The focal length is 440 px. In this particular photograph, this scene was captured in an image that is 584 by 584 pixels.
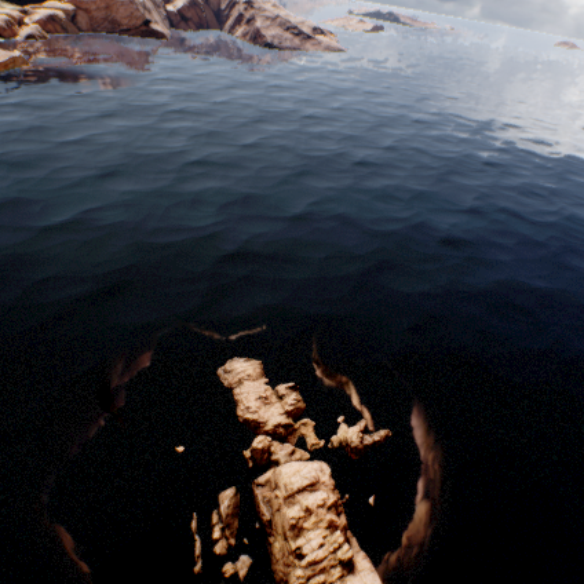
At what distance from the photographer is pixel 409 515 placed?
60.5 ft

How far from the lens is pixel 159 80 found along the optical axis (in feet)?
263

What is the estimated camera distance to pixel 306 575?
47.8ft

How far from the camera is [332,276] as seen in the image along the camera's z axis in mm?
34060

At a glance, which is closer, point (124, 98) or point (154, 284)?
point (154, 284)

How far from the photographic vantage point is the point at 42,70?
75.9 m

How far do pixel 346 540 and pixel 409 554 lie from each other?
9.73ft

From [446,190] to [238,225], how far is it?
26714 millimetres

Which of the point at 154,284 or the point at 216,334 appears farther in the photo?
the point at 154,284

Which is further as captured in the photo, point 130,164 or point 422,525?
point 130,164

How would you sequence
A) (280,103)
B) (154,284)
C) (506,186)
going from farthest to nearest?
(280,103) > (506,186) > (154,284)

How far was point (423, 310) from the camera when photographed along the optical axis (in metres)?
31.4

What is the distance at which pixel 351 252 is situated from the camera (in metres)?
37.4

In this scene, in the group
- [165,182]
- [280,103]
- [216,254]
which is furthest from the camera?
[280,103]

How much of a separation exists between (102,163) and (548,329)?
44.3 m

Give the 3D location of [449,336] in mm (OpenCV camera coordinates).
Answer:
(10689, 3051, 29157)

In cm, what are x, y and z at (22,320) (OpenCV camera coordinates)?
(-1579, 174, 2676)

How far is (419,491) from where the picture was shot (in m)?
19.5

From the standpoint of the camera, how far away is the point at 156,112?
6455cm

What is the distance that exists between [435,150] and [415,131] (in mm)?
9298

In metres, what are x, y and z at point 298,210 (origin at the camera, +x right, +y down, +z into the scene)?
(0.66, -7.78, 43.23)

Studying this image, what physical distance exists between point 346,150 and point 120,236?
34.8 meters

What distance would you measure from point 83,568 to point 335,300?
21162 mm
